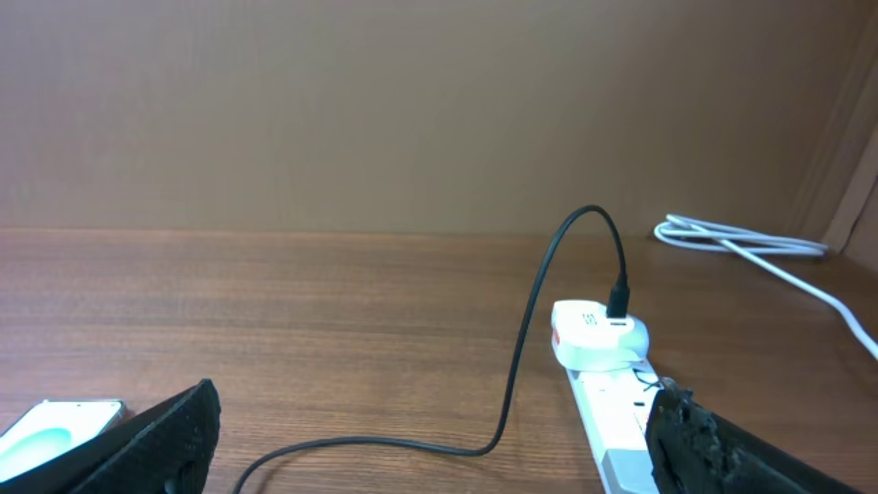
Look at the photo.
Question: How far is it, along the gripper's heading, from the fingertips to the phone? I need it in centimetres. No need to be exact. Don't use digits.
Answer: sixteen centimetres

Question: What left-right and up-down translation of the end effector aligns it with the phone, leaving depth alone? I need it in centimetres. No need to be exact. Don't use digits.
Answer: left by twenty-seven centimetres, then down by seventeen centimetres

